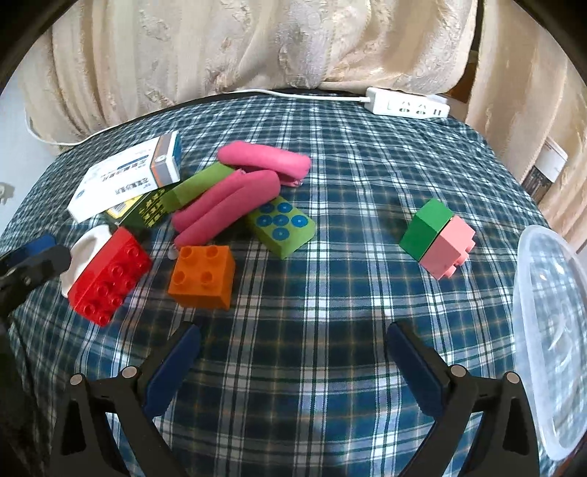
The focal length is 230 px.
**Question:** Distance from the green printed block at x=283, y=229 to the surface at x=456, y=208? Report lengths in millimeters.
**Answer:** It's about 164 millimeters.

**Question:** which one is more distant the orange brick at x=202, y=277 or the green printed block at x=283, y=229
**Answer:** I think the green printed block.

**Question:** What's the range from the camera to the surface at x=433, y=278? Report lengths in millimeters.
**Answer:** Around 131 millimeters.

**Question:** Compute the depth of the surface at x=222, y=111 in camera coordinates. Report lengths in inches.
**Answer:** The surface at x=222, y=111 sits about 12.2 inches away.

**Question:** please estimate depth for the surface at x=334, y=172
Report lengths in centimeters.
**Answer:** It's about 19.3 centimeters away.

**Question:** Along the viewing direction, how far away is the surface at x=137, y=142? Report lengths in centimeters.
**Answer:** 27.3 centimeters.

